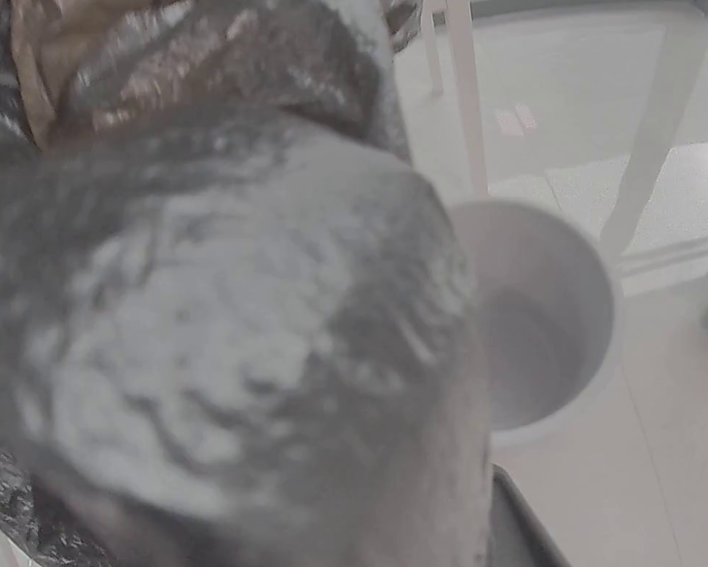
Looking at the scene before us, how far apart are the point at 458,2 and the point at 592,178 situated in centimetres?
41.3

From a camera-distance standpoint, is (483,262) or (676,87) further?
(676,87)

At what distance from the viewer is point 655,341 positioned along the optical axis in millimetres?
409

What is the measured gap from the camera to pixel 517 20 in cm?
88.2

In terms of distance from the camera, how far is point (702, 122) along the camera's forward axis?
20.61 inches

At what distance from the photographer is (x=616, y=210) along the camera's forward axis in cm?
52.0

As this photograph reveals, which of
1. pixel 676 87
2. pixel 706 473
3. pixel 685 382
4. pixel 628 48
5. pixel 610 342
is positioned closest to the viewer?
pixel 610 342

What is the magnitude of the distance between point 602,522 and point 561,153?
622 millimetres

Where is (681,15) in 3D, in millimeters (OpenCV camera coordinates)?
(941, -845, 698)

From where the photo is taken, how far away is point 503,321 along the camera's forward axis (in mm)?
493

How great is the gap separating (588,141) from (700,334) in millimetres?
425

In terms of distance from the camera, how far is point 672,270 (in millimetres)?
439

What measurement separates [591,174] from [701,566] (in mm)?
640

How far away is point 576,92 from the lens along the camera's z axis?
67.4cm

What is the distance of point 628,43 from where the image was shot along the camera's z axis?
0.705 m

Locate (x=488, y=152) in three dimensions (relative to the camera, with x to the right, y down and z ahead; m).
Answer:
(0.253, -0.257, 0.676)

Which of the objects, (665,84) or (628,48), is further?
(628,48)

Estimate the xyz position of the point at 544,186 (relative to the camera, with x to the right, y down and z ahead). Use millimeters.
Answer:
(329, -173, 593)

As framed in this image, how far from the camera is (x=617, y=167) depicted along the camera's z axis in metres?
0.556

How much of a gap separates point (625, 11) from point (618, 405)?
1.163 m

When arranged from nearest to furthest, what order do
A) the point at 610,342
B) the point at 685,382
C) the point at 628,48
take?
the point at 610,342 → the point at 685,382 → the point at 628,48

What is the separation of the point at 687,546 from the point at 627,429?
0.572ft

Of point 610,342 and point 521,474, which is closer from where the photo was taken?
point 610,342
